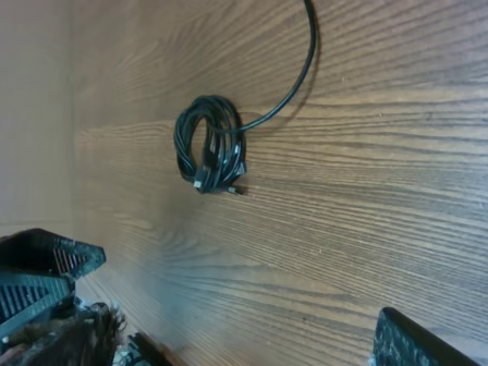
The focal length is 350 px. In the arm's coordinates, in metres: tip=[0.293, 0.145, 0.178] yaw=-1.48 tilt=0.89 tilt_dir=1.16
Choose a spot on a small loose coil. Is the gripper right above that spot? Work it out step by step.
Small loose coil: at (211, 146)
Going straight down, the gripper lands at: (470, 242)
Offset right in the picture: about -0.252 m
Offset up in the picture: about 0.074 m
Picture right, in the arm's axes = (cos(yaw), sin(yaw)) = (cos(-1.48), sin(-1.48)) = (0.091, -0.996)
Picture up, in the arm's axes = (-sin(yaw), cos(yaw)) = (0.996, 0.091)
Move = offset right * picture right + offset up * picture up = -0.252 * (0.091, -0.996) + 0.074 * (0.996, 0.091) = (0.051, 0.258) m
Target = tip + move = (0.293, 0.145) + (0.051, 0.258) = (0.344, 0.403) m
Distance to move = sqrt(0.051^2 + 0.258^2) = 0.263 m
Lined up (within 0.02 m)? 0.263 >= 0.02, so no
